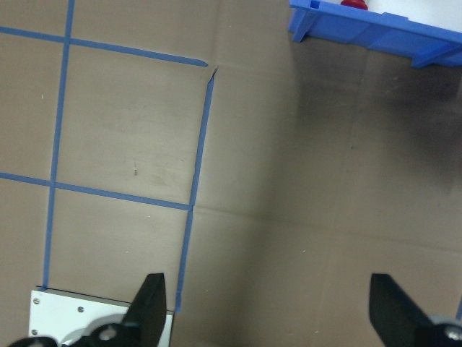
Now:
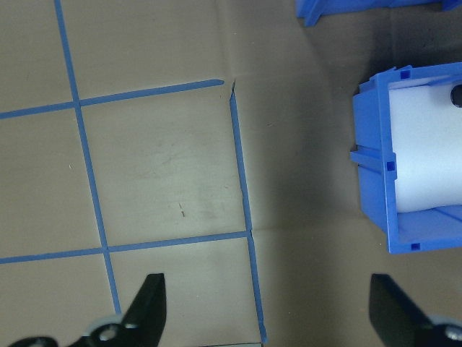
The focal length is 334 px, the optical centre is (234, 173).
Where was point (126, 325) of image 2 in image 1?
on the gripper
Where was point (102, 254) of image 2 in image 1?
[48, 187]
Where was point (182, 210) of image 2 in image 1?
[135, 169]
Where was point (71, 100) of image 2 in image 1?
[63, 35]
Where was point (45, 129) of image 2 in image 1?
[30, 54]
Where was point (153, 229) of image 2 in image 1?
[103, 178]
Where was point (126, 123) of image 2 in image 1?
[108, 73]
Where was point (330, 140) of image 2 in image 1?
[285, 146]
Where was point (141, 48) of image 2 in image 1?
[143, 10]
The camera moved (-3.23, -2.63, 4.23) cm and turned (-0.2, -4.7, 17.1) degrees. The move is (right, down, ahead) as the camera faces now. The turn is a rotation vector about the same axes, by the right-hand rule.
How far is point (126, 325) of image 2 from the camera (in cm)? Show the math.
In image 1: it moves with the camera, so can't triangulate
Depth by eye ≈ 10.7 cm
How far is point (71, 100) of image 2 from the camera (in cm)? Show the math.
In image 1: (63, 35)
Lens distortion: small
With the camera's turn undone = (63, 35) rotated by (0.2, 4.7, -17.1) degrees = (64, 90)
Disparity in y = 90 - 100 = -10 px
Pixels from centre = 90 - 173 = -83 px
Depth = (focal length · move down - pixels from centre · move ahead) / disparity = (334 · (-2.63) - (-83) · 4.23) / (-10) = (-878.42 - (-351.09)) / (-10) = -527.33 / (-10) = 52.7 cm
